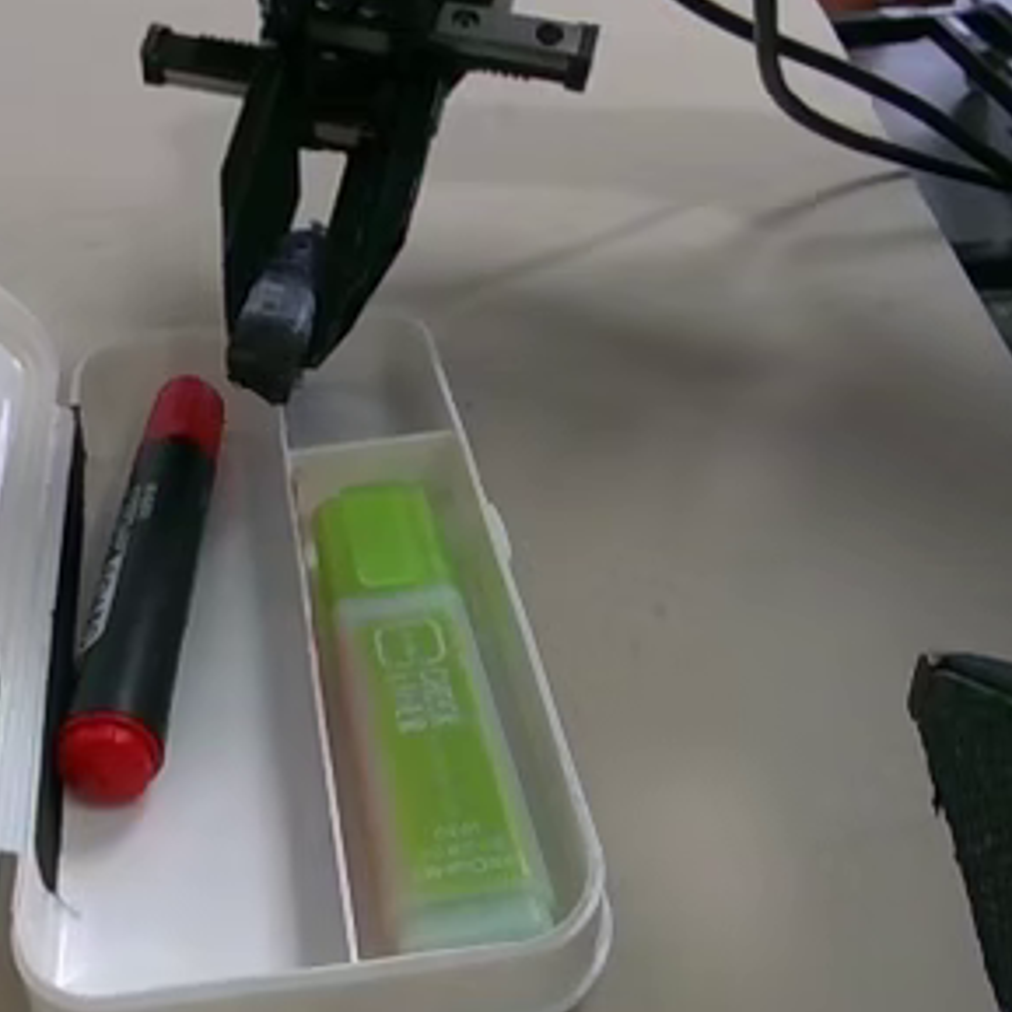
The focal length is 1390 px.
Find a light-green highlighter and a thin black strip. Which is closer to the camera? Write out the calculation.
Light-green highlighter: pixel (428, 698), depth ≈ 23.1 cm
Thin black strip: pixel (61, 618), depth ≈ 26.3 cm
Comparison: 23.1 < 26.3
Closer to the camera: light-green highlighter
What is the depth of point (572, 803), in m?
0.21
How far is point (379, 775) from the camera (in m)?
0.22
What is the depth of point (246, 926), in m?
0.21
